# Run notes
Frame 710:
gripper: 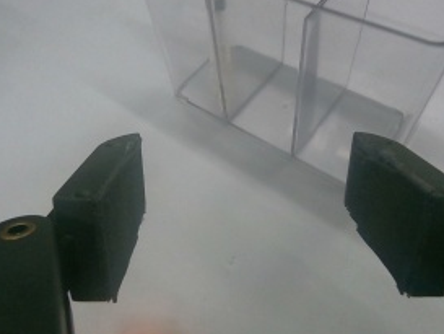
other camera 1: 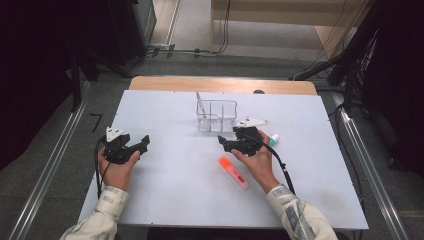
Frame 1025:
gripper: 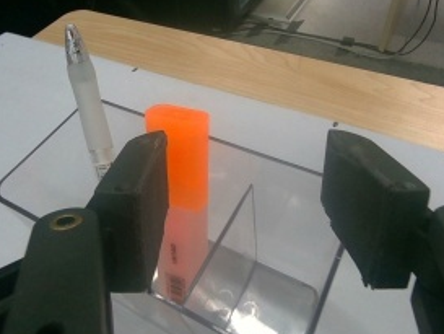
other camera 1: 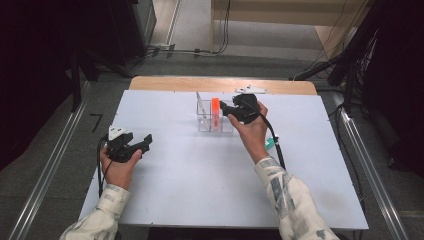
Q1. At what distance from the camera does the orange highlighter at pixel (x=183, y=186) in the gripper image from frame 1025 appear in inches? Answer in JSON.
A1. {"estimate_in": 5.7}

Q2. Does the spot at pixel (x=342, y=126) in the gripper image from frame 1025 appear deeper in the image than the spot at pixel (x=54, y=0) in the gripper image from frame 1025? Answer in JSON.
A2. {"estimate": false}

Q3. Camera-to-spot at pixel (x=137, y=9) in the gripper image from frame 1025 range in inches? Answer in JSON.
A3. {"estimate_in": 52.8}

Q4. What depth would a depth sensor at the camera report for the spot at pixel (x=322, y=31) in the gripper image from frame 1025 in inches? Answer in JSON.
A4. {"estimate_in": 60.5}

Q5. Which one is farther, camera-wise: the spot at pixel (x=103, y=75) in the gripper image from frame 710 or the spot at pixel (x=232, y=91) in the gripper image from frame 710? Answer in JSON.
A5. {"estimate": "spot at pixel (x=103, y=75) in the gripper image from frame 710"}

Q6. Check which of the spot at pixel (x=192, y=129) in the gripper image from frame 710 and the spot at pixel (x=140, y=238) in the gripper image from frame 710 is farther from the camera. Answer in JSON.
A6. {"estimate": "spot at pixel (x=192, y=129) in the gripper image from frame 710"}

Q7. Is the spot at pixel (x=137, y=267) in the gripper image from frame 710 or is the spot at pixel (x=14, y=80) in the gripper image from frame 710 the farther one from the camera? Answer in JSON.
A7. {"estimate": "spot at pixel (x=14, y=80) in the gripper image from frame 710"}

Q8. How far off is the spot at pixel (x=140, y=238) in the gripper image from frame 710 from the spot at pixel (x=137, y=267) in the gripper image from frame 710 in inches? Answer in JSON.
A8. {"estimate_in": 0.5}

